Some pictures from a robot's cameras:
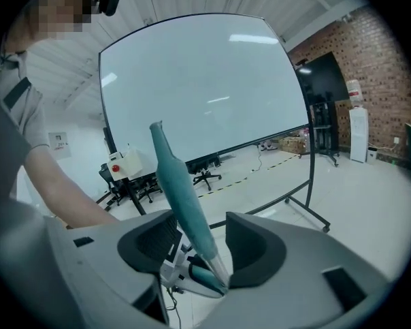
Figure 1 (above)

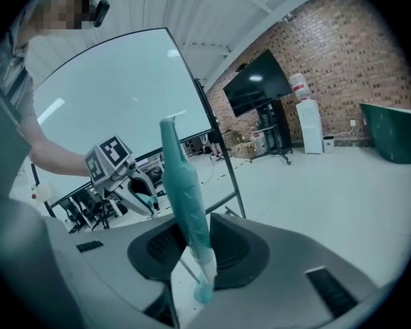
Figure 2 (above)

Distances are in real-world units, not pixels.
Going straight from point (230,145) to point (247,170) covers 59.7 inches.
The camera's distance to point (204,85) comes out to 119.2 inches.
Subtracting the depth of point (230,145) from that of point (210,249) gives -117.5 inches.
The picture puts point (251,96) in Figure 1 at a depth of 16.2 inches.
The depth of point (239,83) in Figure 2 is 57.9 inches.
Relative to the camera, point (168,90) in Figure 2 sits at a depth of 17.3 inches.
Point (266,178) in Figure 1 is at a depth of 59.5 inches.
